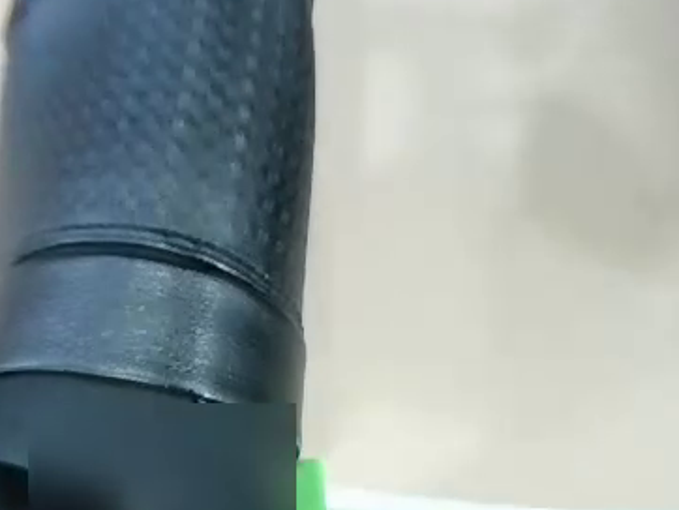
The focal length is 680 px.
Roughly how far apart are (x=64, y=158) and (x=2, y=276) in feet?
0.077

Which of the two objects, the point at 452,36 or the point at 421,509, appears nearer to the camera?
the point at 452,36

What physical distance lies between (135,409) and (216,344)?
0.017 meters

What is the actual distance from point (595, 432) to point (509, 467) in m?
0.045

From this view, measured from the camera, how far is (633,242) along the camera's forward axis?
27.9 cm

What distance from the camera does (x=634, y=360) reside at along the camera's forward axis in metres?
0.294

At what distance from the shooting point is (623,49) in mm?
257

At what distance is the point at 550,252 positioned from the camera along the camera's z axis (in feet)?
0.922

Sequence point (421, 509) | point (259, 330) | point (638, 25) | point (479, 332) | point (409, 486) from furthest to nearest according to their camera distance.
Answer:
point (421, 509), point (409, 486), point (479, 332), point (638, 25), point (259, 330)

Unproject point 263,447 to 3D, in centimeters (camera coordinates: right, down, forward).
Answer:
(-1.2, 3.0, 10.5)

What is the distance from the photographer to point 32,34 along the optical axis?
12.8cm

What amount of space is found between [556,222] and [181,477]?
22.1 cm

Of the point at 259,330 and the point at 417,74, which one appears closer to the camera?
the point at 259,330

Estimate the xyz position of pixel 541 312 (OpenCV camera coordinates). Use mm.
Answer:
(88, 24, 288)

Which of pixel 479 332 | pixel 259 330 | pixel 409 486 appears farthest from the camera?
pixel 409 486

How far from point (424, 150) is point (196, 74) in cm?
16.4

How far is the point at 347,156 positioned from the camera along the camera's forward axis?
0.273 metres

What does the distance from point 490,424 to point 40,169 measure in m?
0.245

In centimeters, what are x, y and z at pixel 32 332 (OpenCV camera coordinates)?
(-4.8, 1.2, 9.9)

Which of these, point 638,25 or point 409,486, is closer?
point 638,25

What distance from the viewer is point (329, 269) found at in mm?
285

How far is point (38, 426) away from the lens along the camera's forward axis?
91 mm

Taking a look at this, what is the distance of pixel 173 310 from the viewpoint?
103 millimetres
